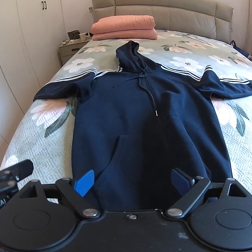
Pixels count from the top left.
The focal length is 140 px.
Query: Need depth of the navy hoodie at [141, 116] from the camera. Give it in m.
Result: Approximately 0.435 m.
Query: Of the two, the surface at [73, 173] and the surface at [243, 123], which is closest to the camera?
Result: Should be the surface at [73, 173].
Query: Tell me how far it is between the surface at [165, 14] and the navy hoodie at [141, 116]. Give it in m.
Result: Somewhere around 1.705 m.
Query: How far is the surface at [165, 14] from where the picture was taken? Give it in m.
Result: Somewhere near 1.349 m.
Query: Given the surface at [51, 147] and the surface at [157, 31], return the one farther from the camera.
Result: The surface at [157, 31] is further away.
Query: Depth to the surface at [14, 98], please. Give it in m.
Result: About 1.089 m from the camera.
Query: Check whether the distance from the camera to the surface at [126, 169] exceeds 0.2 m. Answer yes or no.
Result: Yes
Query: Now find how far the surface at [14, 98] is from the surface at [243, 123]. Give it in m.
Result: I get 1.702 m.
